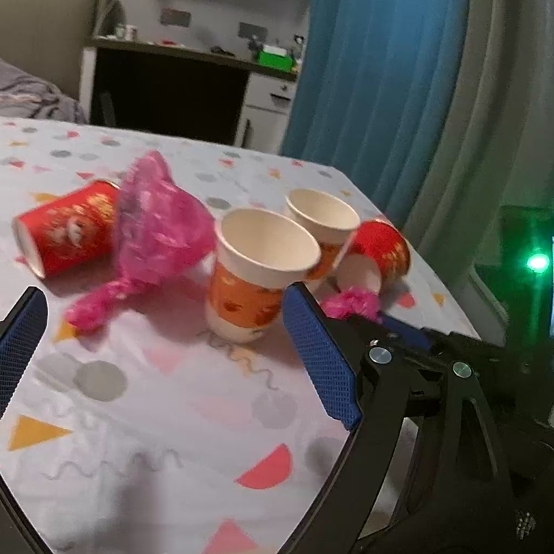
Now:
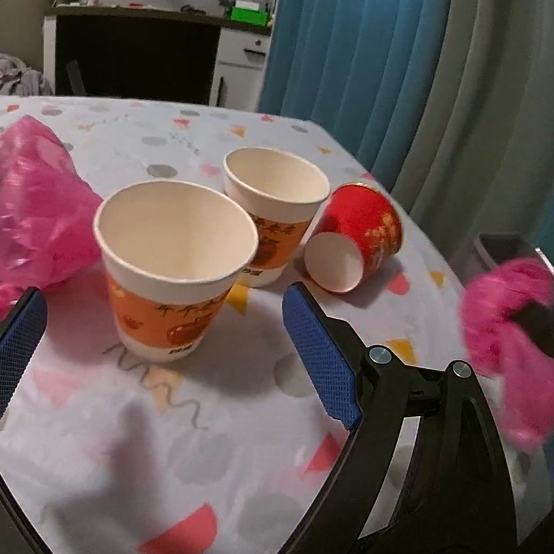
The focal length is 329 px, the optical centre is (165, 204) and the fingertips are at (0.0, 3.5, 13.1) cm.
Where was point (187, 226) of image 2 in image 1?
[263, 241]
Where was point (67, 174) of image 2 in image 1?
[192, 197]
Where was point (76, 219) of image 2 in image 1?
[205, 230]
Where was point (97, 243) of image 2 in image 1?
[219, 247]
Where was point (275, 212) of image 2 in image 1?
[323, 234]
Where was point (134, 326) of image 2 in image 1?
[233, 309]
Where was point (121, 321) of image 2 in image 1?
[221, 306]
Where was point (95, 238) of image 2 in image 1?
[218, 243]
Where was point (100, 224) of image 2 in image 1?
[223, 234]
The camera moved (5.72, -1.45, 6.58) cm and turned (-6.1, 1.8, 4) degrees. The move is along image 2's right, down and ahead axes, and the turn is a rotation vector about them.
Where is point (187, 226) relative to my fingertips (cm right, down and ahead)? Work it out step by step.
Same point in image 1: (263, 241)
Lens distortion: too large to triangulate
Depth by eye ≈ 17.5 cm
Right of the camera = (x − centre x) × depth / focal length = (187 − 165) × 17.5 / 329 = 1.2 cm
Down from the camera = (y − centre y) × depth / focal length = (226 − 204) × 17.5 / 329 = 1.2 cm
From the fingertips = (right, down, depth) − fingertips = (1.2, 1.2, 17.5) − (0.0, 3.5, 13.1) = (1.2, -2.3, 4.4) cm
Between the fingers? no
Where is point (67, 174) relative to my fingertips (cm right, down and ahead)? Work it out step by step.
Same point in image 1: (192, 197)
Lens distortion: small
Without the rotation = (192, 197) rotated by (6.1, -1.8, -4) degrees = (180, 160)
Disparity in x = 180 − 67 = 113 px
Pixels from centre = 180 − 165 = 15 px
Depth = (focal length × move right − pixels from centre × move ahead) / disparity = (329 × 5.72 − 15 × 6.58) / 113 = (1881.88 − 98.7) / 113 = 1783.18 / 113 = 15.8 cm
Right of the camera ≈ -4.9 cm
Down from the camera ≈ -1.5 cm
From the fingertips = (right, down, depth) − fingertips = (-4.9, -1.5, 15.8) − (0.0, 3.5, 13.1) = (-4.9, -5.0, 2.7) cm
Between the fingers? no
